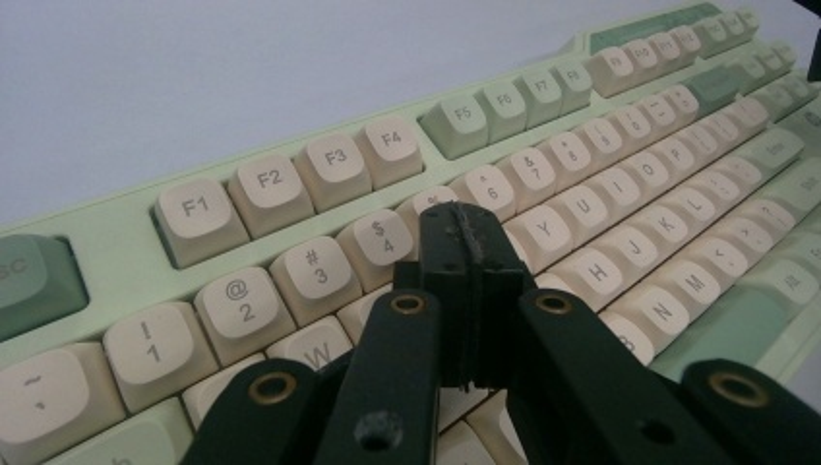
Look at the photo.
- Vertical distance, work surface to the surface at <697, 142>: 3.2 centimetres
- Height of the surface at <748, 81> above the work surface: 3.4 centimetres
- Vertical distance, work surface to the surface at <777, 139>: 3.1 centimetres
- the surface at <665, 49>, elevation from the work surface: 3.9 centimetres
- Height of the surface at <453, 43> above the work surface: 0.0 centimetres
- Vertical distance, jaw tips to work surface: 3.3 centimetres
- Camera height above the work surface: 12.7 centimetres
